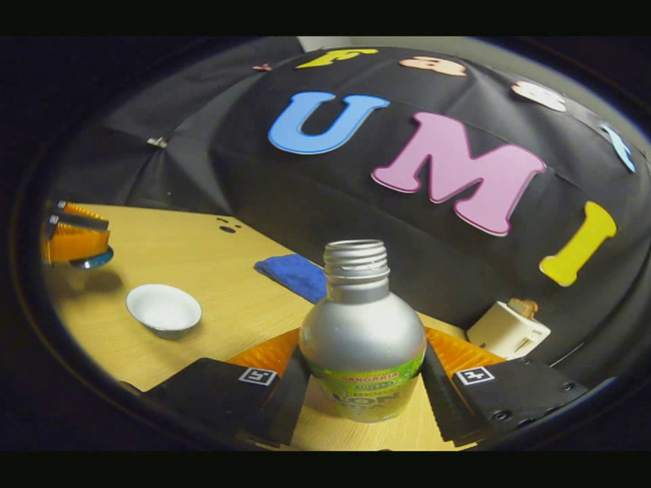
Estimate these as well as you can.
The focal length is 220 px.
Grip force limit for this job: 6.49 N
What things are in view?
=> A silver bottle, a white bowl, a blue cloth, a white box-like object, orange and black grippers, a wooden table and colourful letters on a black cloth.
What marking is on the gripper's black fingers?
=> Each finger has a square black-and-white marker on it.
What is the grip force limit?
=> The grip force limit is 6.49 N.
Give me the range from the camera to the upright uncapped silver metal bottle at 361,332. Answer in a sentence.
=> The distance between the lens and the upright uncapped silver metal bottle at 361,332 is 0.085 meters.
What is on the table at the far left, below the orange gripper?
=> A small white bowl.
